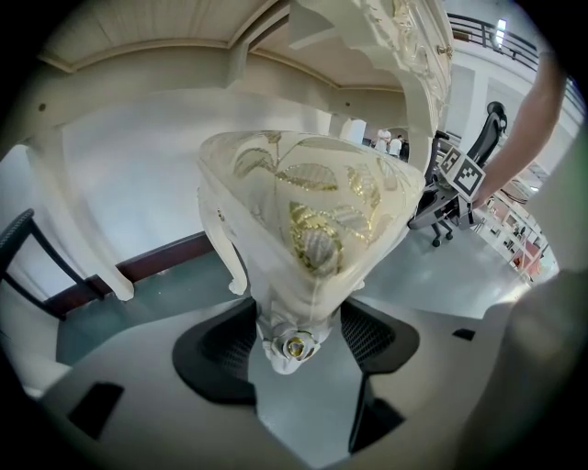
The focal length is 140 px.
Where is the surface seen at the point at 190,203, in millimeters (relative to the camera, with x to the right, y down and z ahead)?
(-338, -97, 386)

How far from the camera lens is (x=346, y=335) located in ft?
0.24

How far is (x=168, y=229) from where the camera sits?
0.37m

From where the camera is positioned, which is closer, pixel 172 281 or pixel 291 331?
pixel 291 331

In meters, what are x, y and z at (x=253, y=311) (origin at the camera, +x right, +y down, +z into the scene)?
(-0.025, 0.048, 0.076)

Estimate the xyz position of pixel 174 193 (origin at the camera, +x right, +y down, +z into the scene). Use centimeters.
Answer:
(-36.4, -12.1, 33.4)

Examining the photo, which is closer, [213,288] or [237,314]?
[237,314]

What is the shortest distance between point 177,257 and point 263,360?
44.8 cm

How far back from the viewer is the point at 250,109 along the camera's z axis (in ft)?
1.12

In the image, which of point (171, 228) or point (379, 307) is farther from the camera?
point (171, 228)

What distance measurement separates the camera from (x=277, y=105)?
379 millimetres

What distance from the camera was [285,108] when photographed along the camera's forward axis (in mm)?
401

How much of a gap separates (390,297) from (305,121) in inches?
30.71

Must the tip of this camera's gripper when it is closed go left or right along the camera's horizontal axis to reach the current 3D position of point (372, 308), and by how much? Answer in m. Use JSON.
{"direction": "right", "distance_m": 0.032}

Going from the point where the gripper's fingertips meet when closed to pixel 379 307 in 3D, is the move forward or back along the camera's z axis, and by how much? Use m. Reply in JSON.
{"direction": "back", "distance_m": 0.049}

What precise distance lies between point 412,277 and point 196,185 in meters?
0.95

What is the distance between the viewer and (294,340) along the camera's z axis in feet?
0.21

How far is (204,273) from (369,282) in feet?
2.06

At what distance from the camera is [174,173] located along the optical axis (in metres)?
0.31

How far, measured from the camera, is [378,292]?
0.47m

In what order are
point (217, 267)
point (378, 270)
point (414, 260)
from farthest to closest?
point (414, 260) → point (378, 270) → point (217, 267)

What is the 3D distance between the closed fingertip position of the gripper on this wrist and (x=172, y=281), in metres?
0.53

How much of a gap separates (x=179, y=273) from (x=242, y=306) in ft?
1.73

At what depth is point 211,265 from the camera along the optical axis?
1.530ft

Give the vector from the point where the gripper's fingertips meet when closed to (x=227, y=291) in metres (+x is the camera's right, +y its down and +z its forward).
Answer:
(-0.226, 0.137, 0.296)

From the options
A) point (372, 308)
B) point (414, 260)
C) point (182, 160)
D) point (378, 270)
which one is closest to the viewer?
point (372, 308)

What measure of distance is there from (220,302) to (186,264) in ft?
0.70
